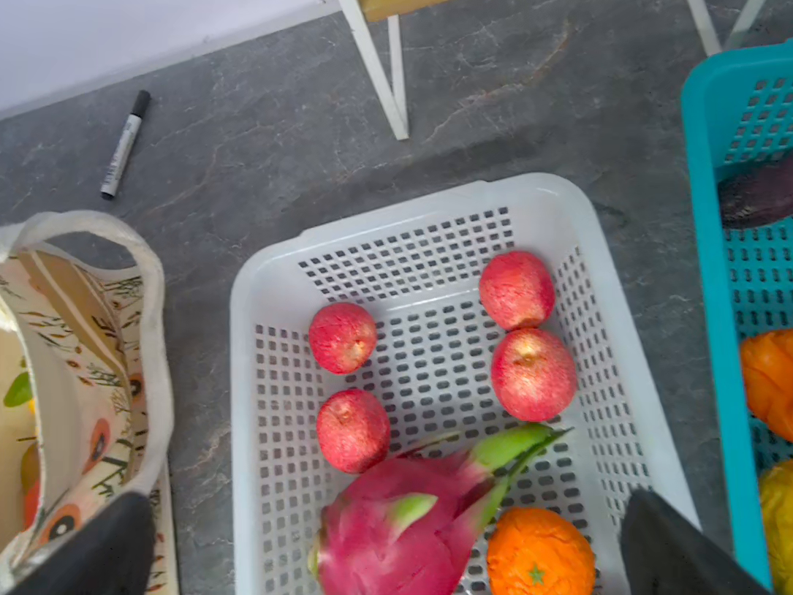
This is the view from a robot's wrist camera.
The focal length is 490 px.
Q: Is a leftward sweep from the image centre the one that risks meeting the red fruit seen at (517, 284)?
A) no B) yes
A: A
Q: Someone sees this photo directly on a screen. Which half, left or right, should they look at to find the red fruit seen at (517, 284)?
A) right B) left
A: A
